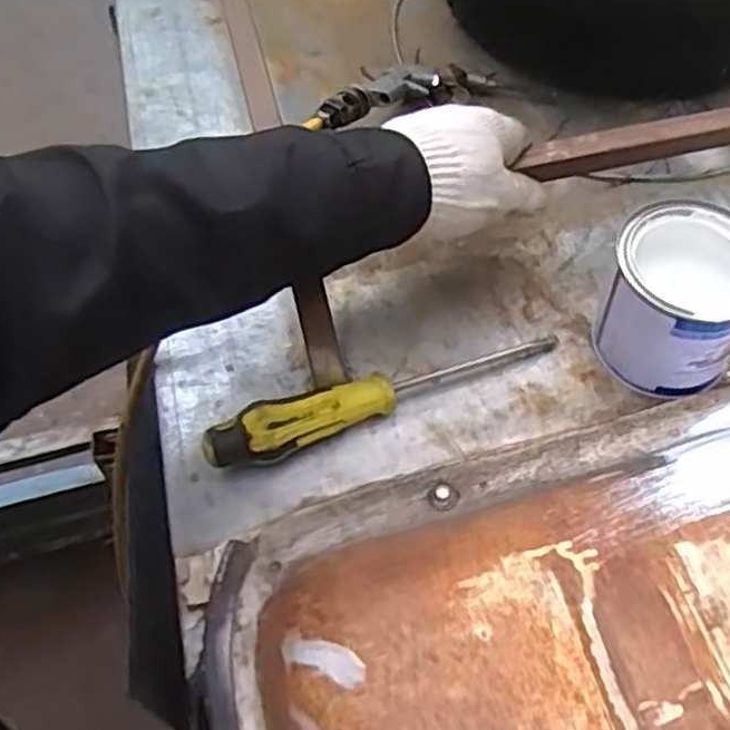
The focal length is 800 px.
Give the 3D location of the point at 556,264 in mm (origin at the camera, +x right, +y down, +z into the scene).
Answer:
(139, -72, 567)

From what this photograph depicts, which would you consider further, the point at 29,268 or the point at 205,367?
the point at 205,367

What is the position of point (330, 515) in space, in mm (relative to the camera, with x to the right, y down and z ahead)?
(-18, 83, 467)

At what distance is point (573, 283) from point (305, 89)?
290 millimetres

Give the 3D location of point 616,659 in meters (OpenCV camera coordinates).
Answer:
(0.112, 0.129, 0.364)

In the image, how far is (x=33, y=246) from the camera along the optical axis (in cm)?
32.4

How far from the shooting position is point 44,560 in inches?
60.03

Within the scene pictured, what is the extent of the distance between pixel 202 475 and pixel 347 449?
0.085 m

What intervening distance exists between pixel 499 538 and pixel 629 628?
74 mm

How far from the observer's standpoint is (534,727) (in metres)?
0.359

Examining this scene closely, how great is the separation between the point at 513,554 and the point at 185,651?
176 mm

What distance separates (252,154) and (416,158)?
0.297 feet

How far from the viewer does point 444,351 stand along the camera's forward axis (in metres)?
0.530

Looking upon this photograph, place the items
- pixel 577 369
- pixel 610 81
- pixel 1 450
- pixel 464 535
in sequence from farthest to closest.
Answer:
1. pixel 1 450
2. pixel 610 81
3. pixel 577 369
4. pixel 464 535

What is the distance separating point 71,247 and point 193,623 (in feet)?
0.705

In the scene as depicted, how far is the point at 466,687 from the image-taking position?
37.1cm

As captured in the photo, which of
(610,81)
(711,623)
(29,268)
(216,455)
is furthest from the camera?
(610,81)

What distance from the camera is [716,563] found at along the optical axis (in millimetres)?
386

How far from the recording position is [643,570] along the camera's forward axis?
0.386 m

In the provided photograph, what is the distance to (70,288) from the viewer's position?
334 mm

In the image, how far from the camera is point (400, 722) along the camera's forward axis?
1.213 ft

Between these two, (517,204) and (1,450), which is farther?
(1,450)

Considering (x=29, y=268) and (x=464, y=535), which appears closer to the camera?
(x=29, y=268)
